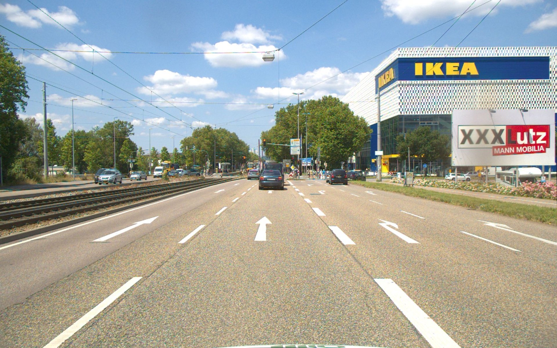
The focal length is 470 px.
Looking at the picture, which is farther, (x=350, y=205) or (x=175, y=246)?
(x=350, y=205)

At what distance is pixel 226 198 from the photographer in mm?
23952

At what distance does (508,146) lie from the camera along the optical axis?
3691cm

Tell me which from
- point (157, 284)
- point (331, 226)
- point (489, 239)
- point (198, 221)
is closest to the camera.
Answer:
point (157, 284)

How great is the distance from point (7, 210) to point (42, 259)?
1148 cm

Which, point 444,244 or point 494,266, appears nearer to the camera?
point 494,266

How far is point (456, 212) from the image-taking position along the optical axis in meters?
17.3

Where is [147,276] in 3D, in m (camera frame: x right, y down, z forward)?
(-1.89, 1.41, 6.56)

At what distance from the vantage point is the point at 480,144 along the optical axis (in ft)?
121

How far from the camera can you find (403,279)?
642cm

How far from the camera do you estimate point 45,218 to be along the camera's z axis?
14.2 meters

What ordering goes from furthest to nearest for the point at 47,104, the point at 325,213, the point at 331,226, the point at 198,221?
1. the point at 47,104
2. the point at 325,213
3. the point at 198,221
4. the point at 331,226

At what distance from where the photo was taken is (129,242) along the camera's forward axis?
381 inches

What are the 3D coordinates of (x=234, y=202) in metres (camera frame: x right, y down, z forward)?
(-2.16, 1.33, 20.75)

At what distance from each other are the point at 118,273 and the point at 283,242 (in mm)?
3731

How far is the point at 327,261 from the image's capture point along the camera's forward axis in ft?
25.5

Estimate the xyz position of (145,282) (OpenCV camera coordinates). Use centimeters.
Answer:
(-182, 140, 618)

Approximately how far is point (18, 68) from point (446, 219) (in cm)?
3862

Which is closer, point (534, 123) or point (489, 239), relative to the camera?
point (489, 239)

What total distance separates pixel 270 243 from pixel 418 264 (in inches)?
121

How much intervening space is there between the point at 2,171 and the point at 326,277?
49.2 meters

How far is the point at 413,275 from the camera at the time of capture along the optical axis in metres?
6.72

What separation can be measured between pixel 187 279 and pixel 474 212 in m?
13.4
